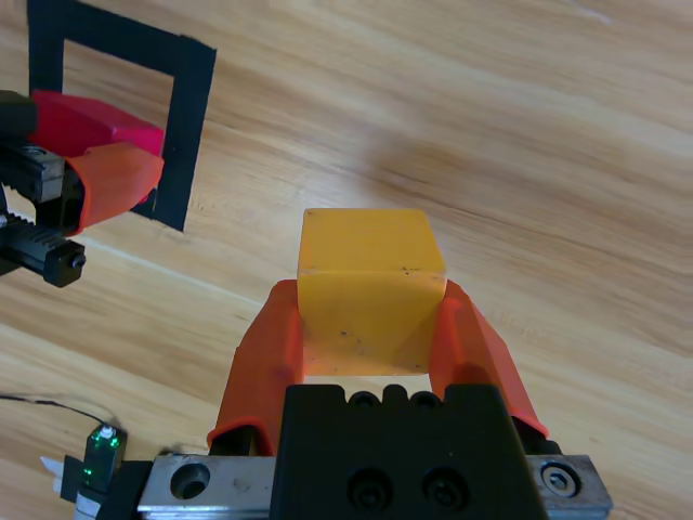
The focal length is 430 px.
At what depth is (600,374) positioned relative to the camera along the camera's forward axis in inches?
9.70

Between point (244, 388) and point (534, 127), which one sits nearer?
point (244, 388)

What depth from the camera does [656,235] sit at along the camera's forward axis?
0.21 metres

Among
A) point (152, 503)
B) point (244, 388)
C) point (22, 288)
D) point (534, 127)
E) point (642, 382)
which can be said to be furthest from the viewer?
point (22, 288)

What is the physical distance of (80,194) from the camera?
0.507 feet

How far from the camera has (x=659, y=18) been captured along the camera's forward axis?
180 millimetres

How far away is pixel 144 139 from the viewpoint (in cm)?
20.3

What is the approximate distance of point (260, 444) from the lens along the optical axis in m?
0.09

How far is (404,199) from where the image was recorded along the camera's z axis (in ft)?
0.74

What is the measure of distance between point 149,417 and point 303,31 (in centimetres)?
28.1

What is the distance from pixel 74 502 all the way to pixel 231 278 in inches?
10.96

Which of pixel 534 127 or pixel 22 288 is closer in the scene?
pixel 534 127

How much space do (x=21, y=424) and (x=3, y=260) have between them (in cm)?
26.5

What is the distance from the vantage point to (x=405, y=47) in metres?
0.20

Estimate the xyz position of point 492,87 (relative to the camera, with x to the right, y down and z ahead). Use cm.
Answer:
(6.9, -8.6, 19.9)

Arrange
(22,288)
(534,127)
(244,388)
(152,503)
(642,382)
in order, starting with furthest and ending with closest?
(22,288) → (642,382) → (534,127) → (244,388) → (152,503)

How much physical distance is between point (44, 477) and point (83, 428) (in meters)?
0.08

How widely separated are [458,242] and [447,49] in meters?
0.10

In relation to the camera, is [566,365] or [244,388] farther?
[566,365]

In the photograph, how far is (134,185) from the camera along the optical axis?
187mm

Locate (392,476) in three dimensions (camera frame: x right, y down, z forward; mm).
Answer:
(7, 32, 65)

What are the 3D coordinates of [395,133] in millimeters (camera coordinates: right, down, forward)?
(25, -68, 213)

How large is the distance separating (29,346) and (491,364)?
337mm
